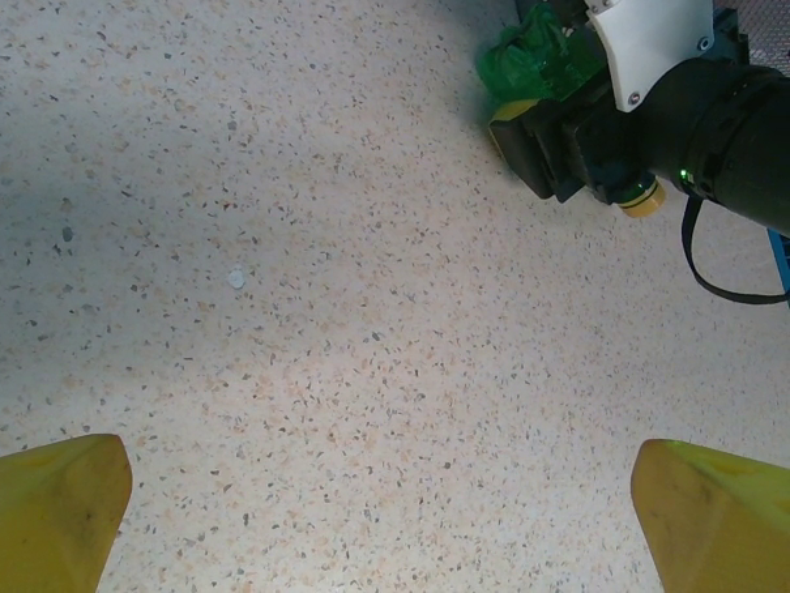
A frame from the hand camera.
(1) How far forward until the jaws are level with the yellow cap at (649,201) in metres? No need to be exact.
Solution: 0.28 metres
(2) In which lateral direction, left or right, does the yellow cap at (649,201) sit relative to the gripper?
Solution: right
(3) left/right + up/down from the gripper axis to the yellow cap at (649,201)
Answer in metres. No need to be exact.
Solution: right by 0.19 metres, then down by 0.04 metres
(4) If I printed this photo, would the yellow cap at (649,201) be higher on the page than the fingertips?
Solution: yes
